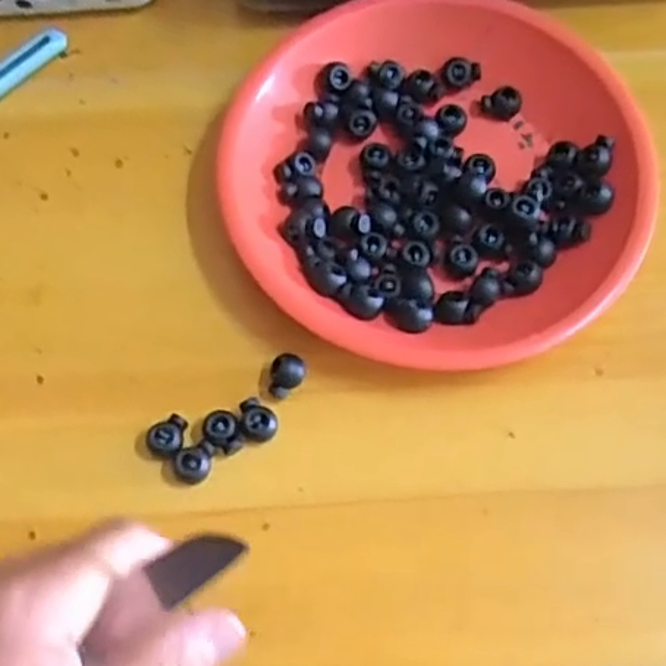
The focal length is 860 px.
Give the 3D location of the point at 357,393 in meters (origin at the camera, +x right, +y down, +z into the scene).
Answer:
(0.011, 0.027, 0.385)

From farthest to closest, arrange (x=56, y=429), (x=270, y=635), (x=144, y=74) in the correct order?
(x=144, y=74) > (x=56, y=429) > (x=270, y=635)

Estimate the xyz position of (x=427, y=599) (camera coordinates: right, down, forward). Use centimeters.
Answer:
(3.9, 11.0, 35.4)

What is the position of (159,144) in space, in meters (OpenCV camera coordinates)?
(-0.087, -0.094, 0.438)

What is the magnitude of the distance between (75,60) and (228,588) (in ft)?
0.93

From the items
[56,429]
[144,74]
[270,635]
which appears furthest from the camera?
[144,74]

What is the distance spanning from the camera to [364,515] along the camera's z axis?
0.37m

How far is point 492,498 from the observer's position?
0.37 m

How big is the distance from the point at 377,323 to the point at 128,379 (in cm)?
11.5

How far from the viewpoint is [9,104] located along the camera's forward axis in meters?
0.44

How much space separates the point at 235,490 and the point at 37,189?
0.18m

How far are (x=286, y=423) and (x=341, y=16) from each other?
7.92 inches

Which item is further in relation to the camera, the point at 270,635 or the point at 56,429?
the point at 56,429

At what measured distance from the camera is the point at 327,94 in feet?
1.41

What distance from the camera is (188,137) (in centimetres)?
44.0

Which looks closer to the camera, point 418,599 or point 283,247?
point 418,599

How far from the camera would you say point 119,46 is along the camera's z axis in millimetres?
460

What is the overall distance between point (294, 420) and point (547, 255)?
138 millimetres

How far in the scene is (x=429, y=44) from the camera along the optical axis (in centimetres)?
43.7

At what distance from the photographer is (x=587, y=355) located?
389 millimetres

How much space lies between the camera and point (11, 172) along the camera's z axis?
16.93 inches

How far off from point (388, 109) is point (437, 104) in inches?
0.98
